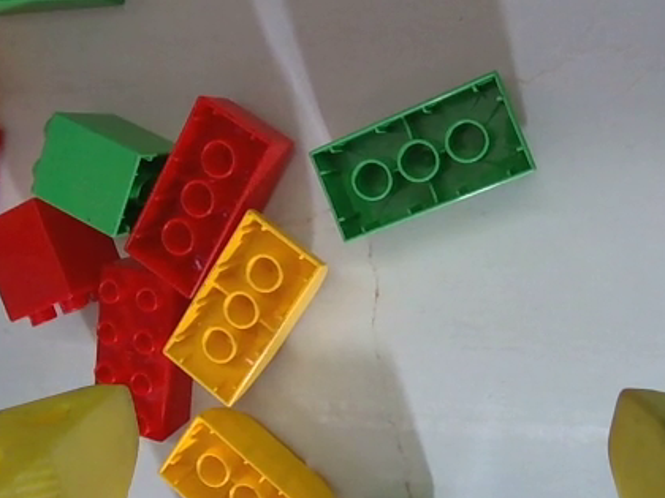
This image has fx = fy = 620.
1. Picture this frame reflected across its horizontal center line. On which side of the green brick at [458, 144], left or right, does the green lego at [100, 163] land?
left
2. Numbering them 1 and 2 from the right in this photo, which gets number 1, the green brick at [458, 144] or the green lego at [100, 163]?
the green brick
